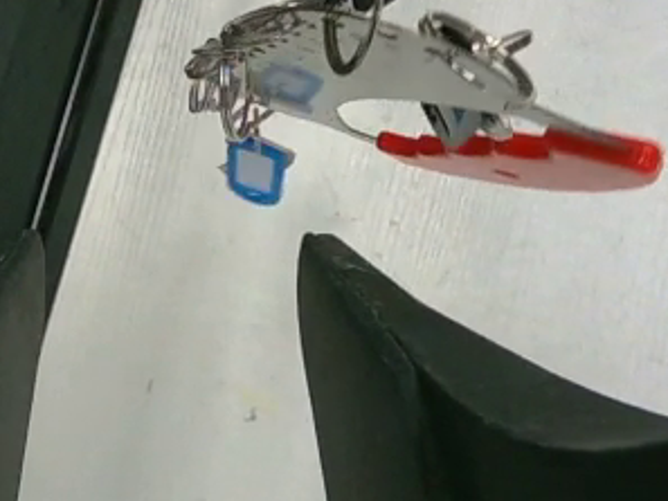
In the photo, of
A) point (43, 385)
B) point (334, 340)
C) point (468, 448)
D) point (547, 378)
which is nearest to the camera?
point (468, 448)

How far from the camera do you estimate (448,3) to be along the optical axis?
17.46 inches

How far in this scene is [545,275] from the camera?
441mm

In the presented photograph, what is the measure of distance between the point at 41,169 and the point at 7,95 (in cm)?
4.3

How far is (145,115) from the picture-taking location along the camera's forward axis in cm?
43.1

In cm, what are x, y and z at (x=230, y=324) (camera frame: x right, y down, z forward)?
(-5.0, 3.5, 43.0)

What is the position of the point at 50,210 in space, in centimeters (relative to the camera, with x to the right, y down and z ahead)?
(-14.0, -1.9, 42.7)

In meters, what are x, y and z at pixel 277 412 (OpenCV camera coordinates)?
(-0.028, 0.075, 0.429)

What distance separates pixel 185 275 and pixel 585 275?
0.188 m

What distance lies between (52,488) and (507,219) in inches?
9.89

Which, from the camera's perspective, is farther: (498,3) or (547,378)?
(498,3)

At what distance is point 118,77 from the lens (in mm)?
431

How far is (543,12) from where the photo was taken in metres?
0.446

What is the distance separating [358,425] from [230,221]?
332mm

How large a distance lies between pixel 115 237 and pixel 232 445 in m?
0.114

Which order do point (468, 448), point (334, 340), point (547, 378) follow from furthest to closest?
point (334, 340) → point (547, 378) → point (468, 448)

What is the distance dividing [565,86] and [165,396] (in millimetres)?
244

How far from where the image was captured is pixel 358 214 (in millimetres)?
436

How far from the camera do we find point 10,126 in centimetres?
42.5

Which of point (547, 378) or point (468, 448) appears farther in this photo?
point (547, 378)

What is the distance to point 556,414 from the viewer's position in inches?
3.08

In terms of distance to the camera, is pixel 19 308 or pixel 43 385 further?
pixel 43 385

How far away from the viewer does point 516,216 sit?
0.441 meters
